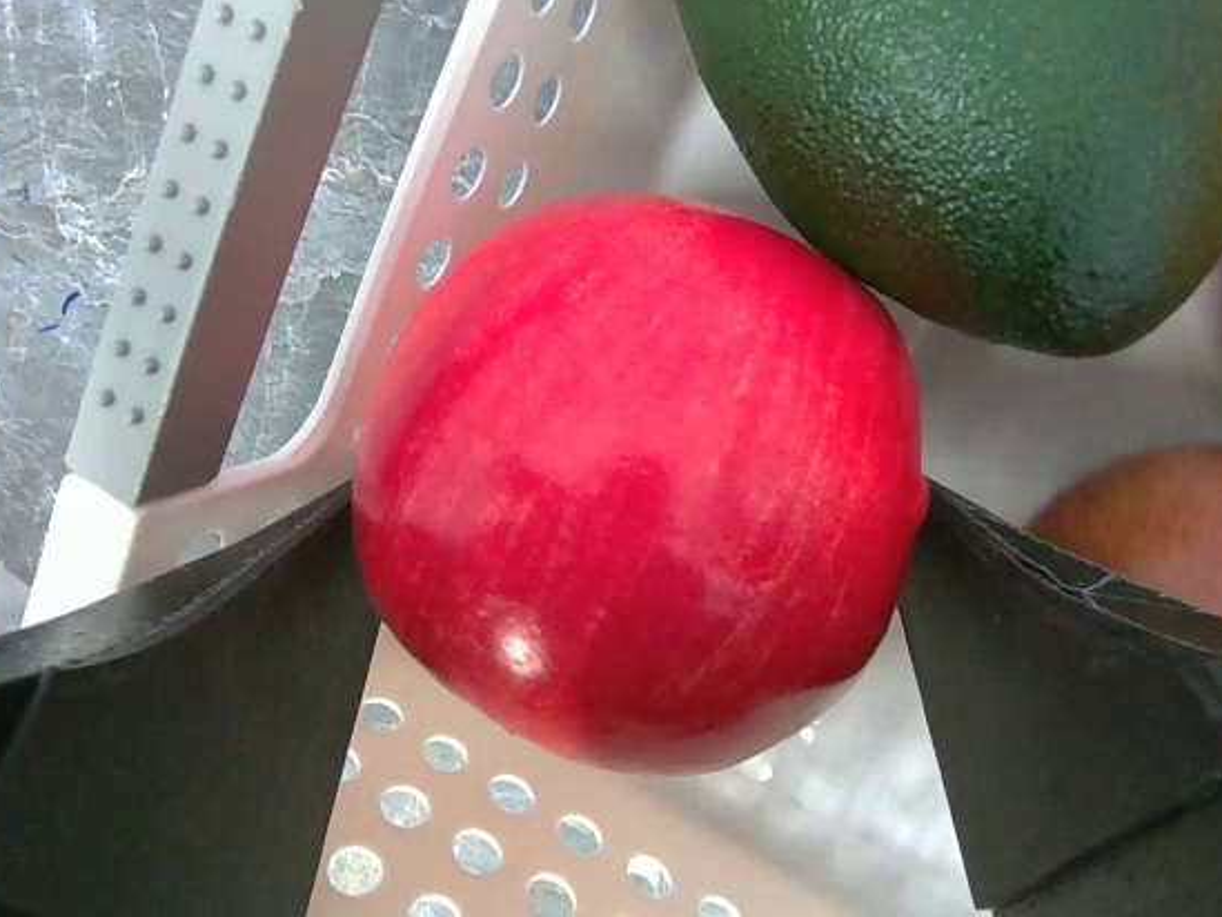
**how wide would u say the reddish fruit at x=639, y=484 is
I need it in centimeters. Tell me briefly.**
Roughly 7.1 cm.

